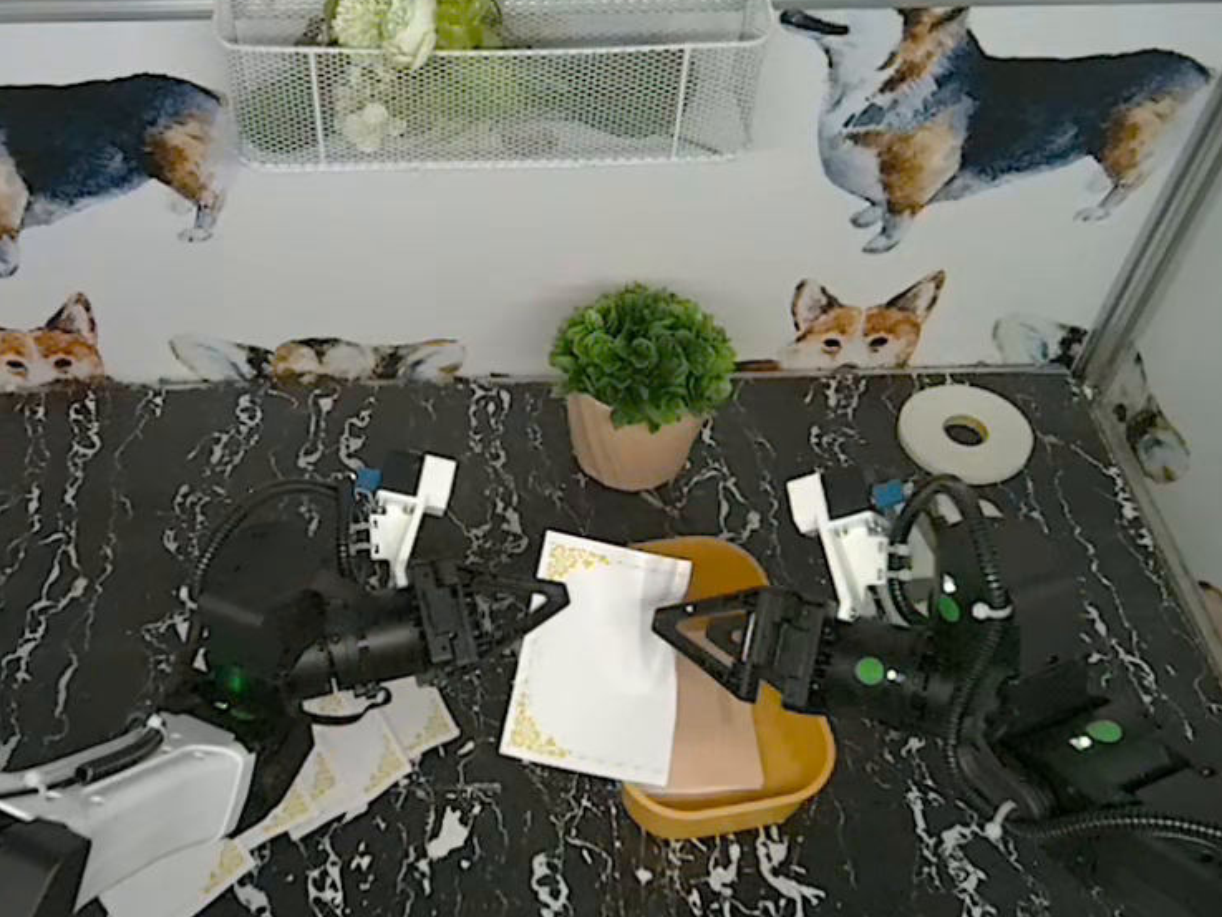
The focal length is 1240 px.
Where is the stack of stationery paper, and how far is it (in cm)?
(715, 740), 97.8 cm
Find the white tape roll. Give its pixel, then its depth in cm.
(922, 422), 120.9 cm
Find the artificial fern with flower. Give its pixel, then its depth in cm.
(388, 14), 83.7 cm
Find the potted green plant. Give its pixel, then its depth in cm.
(637, 368), 101.3 cm
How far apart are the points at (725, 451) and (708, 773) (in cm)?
34.8
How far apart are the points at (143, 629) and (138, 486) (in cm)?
16.6
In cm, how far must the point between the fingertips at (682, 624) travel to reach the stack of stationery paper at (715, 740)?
24.0
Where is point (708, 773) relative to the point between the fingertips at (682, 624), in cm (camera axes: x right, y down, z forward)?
5.2, 13.4, 17.8
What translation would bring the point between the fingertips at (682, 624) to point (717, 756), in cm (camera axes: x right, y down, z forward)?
6.0, 12.3, 18.5
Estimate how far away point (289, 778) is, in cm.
71.3
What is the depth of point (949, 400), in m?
1.227
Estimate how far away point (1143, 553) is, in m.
1.106
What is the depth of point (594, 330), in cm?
104.4
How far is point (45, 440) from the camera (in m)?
1.207
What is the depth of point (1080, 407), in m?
1.236
